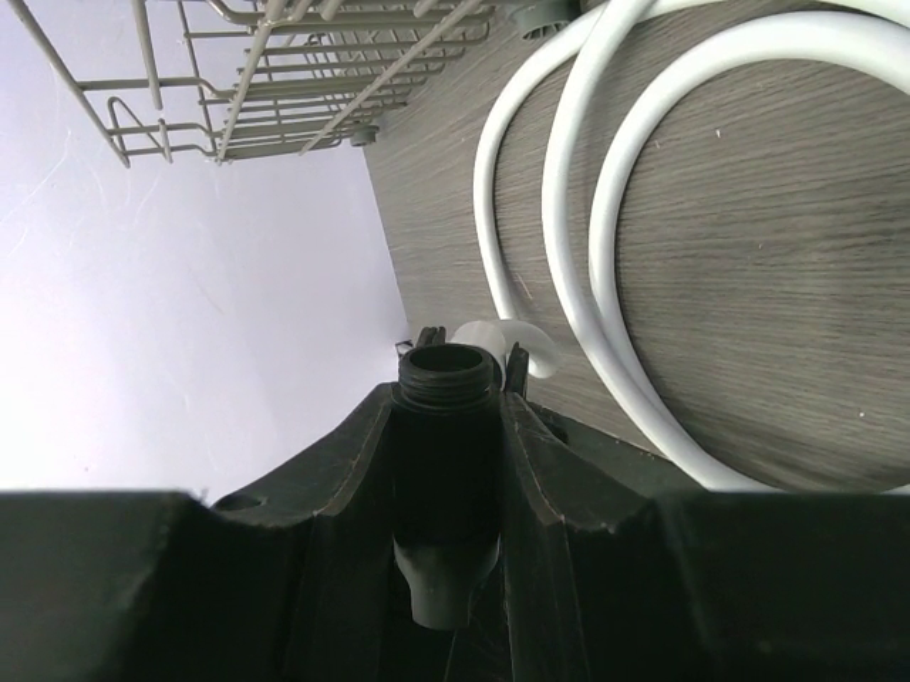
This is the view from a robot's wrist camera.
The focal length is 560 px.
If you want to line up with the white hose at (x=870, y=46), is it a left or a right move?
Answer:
Easy: right.
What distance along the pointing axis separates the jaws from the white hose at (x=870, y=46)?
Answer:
8.9 cm ahead.
